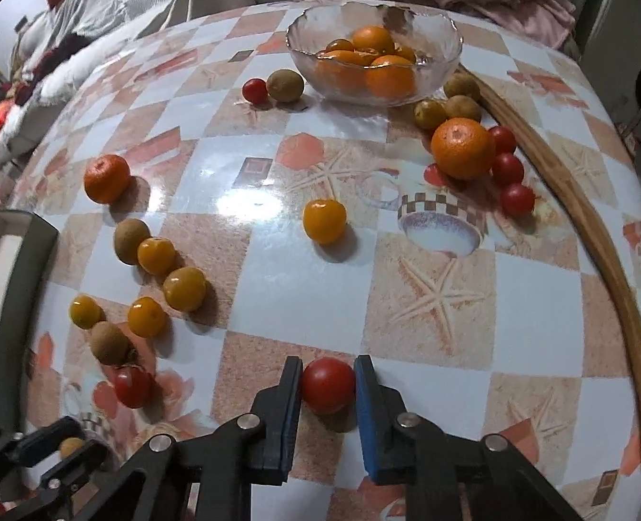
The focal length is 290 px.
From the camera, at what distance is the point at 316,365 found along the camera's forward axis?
104 mm

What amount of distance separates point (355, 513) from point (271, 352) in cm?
8.9

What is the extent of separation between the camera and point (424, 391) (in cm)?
11.6

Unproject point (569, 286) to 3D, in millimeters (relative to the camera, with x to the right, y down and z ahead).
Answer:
(144, 10, 123)

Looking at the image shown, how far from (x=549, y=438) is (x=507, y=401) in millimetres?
39

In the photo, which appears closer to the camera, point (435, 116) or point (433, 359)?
point (433, 359)

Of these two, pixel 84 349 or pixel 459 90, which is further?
pixel 459 90

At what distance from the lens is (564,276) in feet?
0.41

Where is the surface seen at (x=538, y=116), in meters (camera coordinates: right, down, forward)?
(0.180, -0.128, 0.174)

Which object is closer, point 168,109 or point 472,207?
point 472,207

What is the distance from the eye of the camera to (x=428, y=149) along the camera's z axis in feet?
0.54

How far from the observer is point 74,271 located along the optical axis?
165 mm

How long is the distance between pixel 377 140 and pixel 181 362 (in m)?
0.17

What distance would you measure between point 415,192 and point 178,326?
147mm

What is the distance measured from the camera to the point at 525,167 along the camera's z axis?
15.5 centimetres

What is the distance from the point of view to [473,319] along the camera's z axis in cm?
12.5

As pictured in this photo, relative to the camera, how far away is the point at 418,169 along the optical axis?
16.0cm
